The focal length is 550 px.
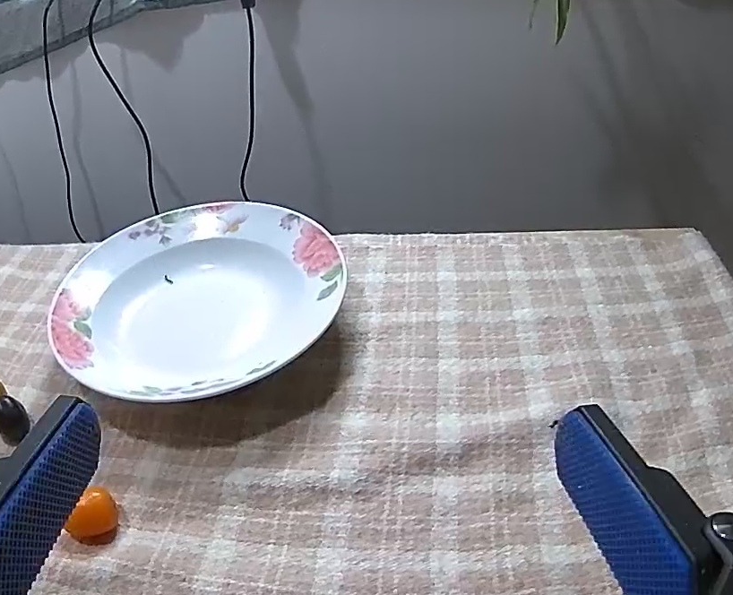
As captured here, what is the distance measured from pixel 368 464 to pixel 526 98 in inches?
15.74

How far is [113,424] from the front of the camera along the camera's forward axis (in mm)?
268

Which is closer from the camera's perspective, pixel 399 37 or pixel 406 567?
pixel 406 567

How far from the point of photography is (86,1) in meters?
0.431

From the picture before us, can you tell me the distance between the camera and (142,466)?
0.247 meters

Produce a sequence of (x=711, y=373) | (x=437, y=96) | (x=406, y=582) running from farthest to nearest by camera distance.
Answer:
1. (x=437, y=96)
2. (x=711, y=373)
3. (x=406, y=582)

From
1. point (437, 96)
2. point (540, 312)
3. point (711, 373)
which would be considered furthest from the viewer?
point (437, 96)

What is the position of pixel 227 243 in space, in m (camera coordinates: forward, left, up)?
(0.362, 0.094, 0.036)

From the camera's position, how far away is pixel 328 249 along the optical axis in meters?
0.330

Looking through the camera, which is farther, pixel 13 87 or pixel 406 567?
pixel 13 87

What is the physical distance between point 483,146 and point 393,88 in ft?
0.358

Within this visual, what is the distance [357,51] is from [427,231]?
21.1 centimetres

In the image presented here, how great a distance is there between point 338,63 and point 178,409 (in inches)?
14.03

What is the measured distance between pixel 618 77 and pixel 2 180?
71.9 cm

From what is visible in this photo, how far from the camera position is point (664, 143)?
0.518m

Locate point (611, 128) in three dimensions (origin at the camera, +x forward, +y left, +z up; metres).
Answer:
(0.512, -0.257, 0.169)

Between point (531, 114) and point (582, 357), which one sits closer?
point (582, 357)

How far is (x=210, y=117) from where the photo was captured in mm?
522

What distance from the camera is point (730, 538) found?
0.065 m

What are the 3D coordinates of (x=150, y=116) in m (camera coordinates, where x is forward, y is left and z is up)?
(0.520, 0.224, 0.187)

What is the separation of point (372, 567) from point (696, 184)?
559mm

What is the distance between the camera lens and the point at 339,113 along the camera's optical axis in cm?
51.7

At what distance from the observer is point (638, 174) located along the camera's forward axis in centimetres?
54.2
